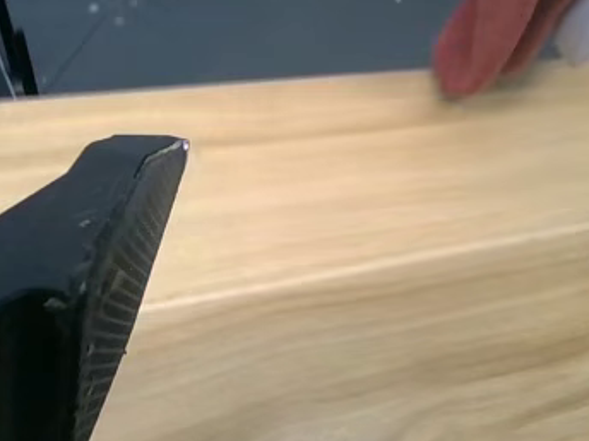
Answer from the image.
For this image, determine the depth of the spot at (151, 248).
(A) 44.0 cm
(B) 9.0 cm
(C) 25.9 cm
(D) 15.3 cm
B
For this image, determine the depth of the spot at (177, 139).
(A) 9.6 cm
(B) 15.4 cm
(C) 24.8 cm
A
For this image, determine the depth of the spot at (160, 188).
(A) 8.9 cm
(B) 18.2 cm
A
